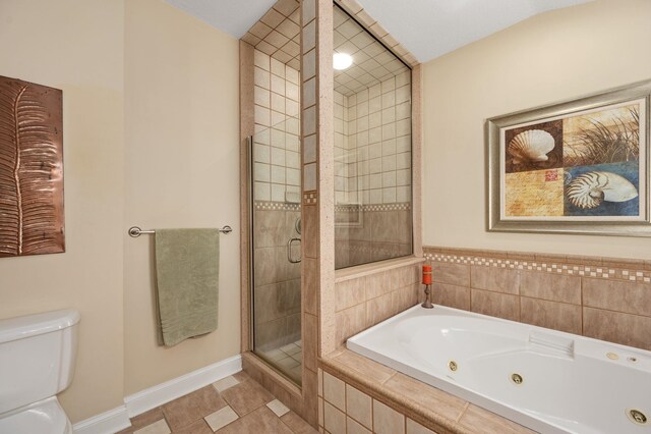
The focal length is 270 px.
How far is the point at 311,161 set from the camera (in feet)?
4.77

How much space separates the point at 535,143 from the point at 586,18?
72 cm

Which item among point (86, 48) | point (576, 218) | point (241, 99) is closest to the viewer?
point (86, 48)

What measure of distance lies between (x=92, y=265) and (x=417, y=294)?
7.04 ft

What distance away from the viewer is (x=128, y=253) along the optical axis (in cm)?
157

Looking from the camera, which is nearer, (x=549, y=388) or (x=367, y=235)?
(x=549, y=388)

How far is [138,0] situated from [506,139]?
249 centimetres

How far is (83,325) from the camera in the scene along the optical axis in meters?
1.33

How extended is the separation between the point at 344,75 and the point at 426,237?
1.49 m

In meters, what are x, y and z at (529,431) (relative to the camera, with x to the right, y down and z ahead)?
(0.67, 0.70, 0.88)

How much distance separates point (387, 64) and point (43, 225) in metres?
2.46

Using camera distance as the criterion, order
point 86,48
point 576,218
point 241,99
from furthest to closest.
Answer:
point 241,99 → point 576,218 → point 86,48

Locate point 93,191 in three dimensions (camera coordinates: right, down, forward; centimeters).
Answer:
(-118, -13, 137)

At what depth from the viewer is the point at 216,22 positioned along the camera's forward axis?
1888 mm

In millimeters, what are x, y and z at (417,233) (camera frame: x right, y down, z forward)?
(783, 143, 2283)

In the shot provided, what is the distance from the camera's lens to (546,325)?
1677 millimetres

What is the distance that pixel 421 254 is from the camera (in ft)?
7.45

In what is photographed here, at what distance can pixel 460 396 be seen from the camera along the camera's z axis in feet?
3.44

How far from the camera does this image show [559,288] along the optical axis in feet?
5.38

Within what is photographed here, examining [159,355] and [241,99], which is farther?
[241,99]

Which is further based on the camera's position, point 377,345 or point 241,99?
point 241,99

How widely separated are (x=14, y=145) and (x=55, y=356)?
924 mm

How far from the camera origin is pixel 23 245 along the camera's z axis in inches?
46.9
